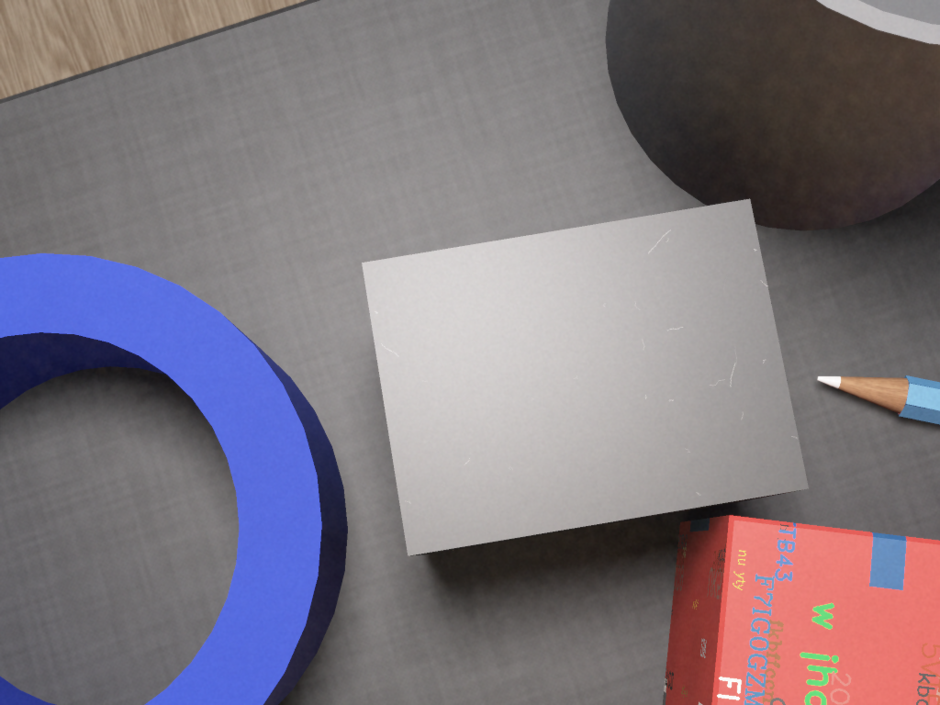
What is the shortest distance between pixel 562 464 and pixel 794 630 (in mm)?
49

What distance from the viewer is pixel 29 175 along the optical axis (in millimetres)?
311

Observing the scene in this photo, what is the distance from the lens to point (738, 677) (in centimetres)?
23.2

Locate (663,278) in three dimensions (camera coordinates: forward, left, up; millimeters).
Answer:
(240, -35, 13)

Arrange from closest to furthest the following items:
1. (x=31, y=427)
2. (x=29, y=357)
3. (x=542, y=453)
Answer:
(x=542, y=453) < (x=29, y=357) < (x=31, y=427)

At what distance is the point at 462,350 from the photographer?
238mm

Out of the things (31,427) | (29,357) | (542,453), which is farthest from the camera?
(31,427)

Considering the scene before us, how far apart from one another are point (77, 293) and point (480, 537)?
0.301ft

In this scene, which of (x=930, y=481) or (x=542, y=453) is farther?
(x=930, y=481)

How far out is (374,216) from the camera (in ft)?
1.011

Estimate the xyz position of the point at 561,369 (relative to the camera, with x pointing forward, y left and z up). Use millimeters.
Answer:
(237, -16, -3)

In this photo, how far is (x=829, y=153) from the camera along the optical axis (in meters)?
0.250

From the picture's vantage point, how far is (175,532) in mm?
298

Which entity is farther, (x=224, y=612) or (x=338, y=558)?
(x=338, y=558)

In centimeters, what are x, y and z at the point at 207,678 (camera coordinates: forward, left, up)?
(24.6, 4.8, -6.0)

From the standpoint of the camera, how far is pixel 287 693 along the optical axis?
0.943 feet

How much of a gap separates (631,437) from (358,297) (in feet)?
0.303

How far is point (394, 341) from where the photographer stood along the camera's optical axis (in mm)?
238

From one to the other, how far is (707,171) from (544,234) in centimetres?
6.2

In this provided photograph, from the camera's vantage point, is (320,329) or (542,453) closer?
(542,453)

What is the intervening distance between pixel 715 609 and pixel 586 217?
104 mm

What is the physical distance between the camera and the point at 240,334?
25.6 centimetres

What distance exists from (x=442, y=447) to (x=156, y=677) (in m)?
0.102
